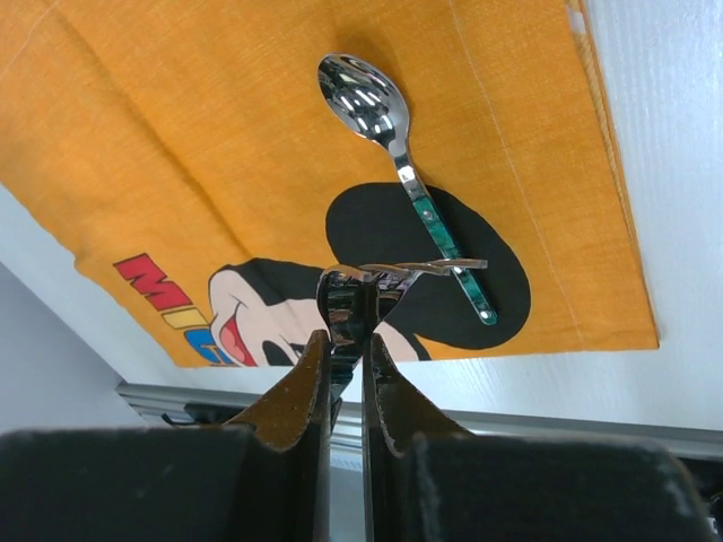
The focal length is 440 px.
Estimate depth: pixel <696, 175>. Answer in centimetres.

21.5 centimetres

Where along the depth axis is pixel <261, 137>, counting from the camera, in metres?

0.301 metres

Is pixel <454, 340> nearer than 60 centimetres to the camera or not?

Yes

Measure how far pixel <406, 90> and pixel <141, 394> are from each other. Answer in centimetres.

75.0 centimetres

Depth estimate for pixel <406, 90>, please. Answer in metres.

0.240 metres

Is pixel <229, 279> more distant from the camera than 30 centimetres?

Yes

